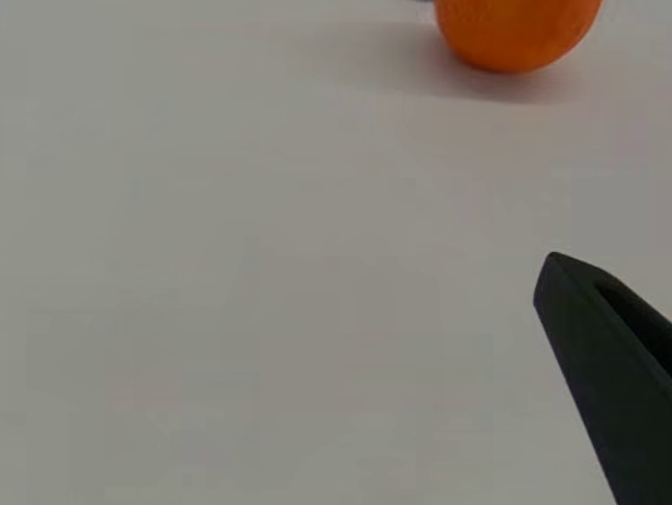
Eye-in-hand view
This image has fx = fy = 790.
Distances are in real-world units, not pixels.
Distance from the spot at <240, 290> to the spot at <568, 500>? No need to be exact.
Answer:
About 118mm
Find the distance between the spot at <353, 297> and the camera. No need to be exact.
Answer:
About 274mm
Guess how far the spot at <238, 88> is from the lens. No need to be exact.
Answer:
About 365mm
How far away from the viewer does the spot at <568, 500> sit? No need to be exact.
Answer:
About 228mm
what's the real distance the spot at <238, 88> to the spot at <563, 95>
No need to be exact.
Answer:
About 158mm
